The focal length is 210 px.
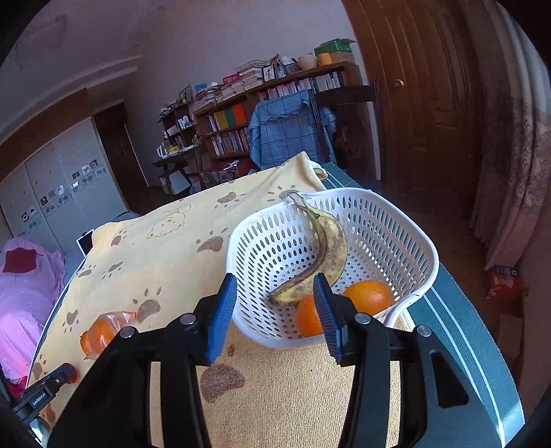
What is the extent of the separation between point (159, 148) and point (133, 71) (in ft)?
7.75

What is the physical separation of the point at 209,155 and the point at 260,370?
7.597ft

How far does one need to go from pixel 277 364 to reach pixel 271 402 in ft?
0.12

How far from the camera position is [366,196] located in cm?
21.9

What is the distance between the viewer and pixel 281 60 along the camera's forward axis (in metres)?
1.16

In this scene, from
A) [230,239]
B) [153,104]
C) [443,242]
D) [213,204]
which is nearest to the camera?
[230,239]

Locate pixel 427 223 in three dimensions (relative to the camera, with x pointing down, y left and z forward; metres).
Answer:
(-0.016, -1.091, 1.206)

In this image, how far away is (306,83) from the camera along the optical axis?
1182mm

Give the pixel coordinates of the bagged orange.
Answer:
(103, 331)

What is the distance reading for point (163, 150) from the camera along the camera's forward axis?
235.7cm

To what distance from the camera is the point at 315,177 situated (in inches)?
16.28

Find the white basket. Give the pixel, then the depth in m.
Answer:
(272, 247), 0.250 m

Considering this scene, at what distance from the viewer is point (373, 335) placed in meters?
0.07

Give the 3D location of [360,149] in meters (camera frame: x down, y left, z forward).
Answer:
(-0.434, -0.498, 1.081)

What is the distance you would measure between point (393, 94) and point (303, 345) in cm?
149.4

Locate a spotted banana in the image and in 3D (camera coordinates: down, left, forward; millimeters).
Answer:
(331, 247), at (23, -60, 215)

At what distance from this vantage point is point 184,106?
7.431 ft

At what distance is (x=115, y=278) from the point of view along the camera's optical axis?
30.8 cm

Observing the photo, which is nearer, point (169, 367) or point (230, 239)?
point (169, 367)

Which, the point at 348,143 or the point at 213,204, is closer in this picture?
the point at 213,204
